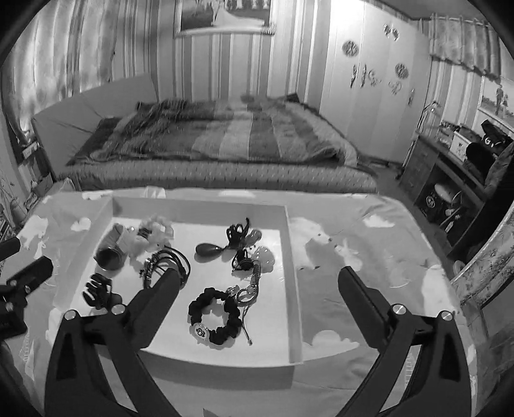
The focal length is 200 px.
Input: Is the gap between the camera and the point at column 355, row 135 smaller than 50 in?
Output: No
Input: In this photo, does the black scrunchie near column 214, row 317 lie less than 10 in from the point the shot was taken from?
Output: Yes
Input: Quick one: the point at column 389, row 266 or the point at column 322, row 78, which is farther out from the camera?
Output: The point at column 322, row 78 lies farther out.
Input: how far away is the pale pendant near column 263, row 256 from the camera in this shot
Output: About 10.6 in.
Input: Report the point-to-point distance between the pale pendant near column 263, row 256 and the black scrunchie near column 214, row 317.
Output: roughly 4.2 in
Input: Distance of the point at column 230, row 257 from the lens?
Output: Its depth is about 10.9 in.
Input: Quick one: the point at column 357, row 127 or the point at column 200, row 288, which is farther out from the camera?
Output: The point at column 357, row 127, I'd say.
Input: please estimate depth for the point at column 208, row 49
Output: The depth is 75.8 in.
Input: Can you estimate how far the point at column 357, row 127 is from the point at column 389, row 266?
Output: 93.8 in or so.
